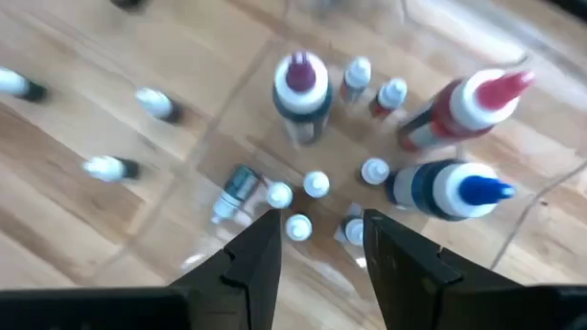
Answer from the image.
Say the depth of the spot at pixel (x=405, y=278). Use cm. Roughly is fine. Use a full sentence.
Along the camera's viewing axis, the spot at pixel (x=405, y=278) is 7 centimetres out.

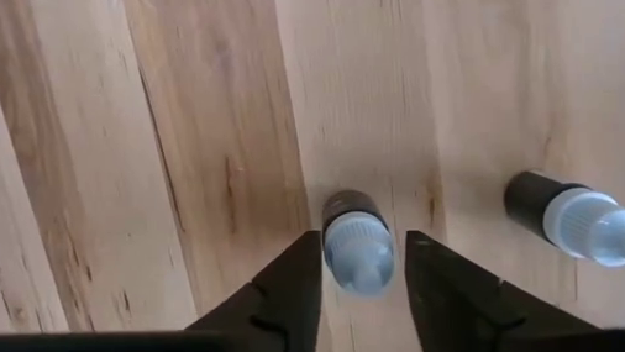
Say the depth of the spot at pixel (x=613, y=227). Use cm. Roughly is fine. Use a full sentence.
Along the camera's viewing axis, the spot at pixel (x=613, y=227) is 9 centimetres out.

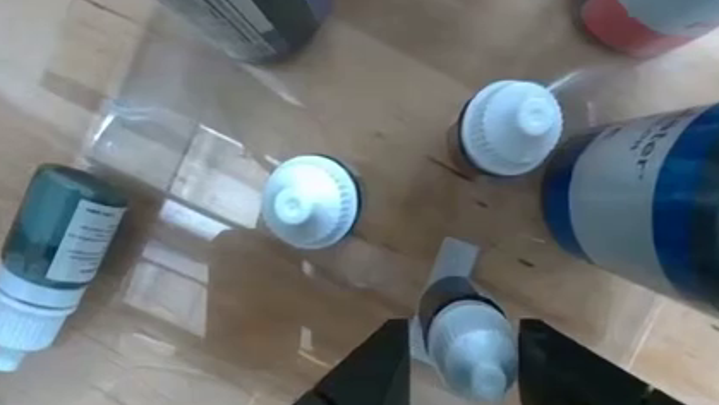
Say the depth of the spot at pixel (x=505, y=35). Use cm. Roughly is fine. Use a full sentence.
Along the camera's viewing axis, the spot at pixel (x=505, y=35) is 14 centimetres out.

